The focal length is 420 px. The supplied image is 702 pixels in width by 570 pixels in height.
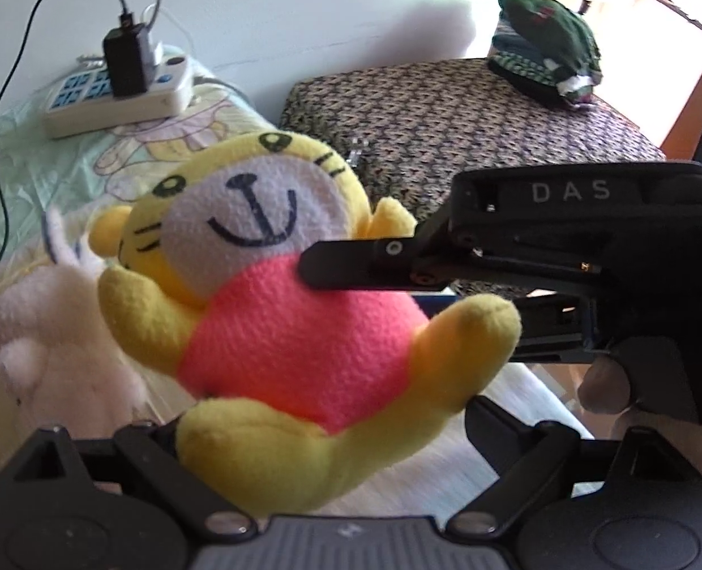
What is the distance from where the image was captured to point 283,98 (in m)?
0.723

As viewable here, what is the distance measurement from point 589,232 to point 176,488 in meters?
0.104

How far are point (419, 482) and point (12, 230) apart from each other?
36.4 cm

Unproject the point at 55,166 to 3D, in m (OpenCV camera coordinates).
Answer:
(-0.283, -0.116, 0.320)

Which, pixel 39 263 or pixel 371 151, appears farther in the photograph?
pixel 371 151

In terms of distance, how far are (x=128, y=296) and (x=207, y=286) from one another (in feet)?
0.092

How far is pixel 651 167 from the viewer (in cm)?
7.9

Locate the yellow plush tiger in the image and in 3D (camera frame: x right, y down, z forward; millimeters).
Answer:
(278, 312), at (-23, 9, 133)

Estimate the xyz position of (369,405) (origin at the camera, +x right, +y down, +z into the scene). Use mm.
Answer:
(6, 37, 128)

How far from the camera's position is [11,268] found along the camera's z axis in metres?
0.244

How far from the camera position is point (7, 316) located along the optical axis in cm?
14.8

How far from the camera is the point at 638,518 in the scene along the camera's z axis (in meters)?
0.050

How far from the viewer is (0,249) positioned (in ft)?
0.833

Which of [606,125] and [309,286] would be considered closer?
[309,286]

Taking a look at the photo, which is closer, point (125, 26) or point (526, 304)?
point (526, 304)

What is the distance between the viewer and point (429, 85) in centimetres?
73.3

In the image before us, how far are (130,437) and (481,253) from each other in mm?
101

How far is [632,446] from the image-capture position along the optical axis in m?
0.073

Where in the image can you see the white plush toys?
(52, 352)
